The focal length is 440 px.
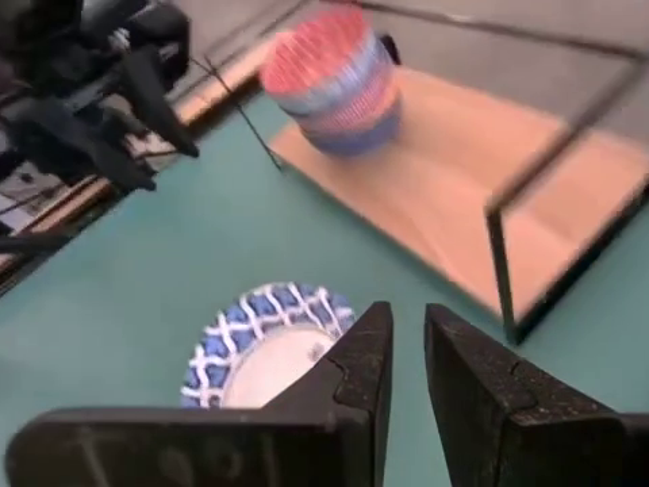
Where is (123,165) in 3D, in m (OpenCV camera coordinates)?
(-0.132, -0.051, 0.303)

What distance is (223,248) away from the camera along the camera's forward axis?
57.8 centimetres

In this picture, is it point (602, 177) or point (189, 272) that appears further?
point (189, 272)

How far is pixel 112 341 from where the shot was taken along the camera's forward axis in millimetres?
556

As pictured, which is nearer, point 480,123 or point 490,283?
point 490,283

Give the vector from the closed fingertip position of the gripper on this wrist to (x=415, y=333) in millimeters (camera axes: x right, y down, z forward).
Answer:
(63, 64, 289)

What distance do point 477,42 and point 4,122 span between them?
2.123 metres

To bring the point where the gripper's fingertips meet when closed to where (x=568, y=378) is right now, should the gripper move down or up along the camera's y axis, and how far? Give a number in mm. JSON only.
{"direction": "down", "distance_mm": 85}

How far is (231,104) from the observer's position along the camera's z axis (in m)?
0.794

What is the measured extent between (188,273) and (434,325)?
522 mm

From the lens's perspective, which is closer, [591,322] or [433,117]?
[591,322]

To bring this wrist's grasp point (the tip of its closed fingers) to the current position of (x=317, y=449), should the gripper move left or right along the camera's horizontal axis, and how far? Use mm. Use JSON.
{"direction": "left", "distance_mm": 22}

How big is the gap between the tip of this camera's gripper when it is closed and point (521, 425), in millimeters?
56

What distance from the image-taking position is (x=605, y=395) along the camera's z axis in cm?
30.0

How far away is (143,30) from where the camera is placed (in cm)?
33.3

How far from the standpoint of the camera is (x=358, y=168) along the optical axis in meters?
0.500

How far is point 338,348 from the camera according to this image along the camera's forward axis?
0.079 meters

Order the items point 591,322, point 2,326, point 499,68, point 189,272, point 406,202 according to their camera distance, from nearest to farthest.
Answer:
point 591,322 < point 406,202 < point 189,272 < point 2,326 < point 499,68

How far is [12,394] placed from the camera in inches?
22.39

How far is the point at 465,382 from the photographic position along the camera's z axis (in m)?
0.069

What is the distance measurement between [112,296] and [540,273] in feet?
1.735

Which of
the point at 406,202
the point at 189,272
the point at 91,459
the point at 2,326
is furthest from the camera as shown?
the point at 2,326

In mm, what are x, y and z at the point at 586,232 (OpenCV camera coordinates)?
(211, -9, 333)

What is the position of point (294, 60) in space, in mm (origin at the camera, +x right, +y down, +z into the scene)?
(-29, -181, 438)

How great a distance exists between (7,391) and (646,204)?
75.0 centimetres

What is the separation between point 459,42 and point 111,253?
1.941 m

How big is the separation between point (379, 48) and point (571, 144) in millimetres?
241
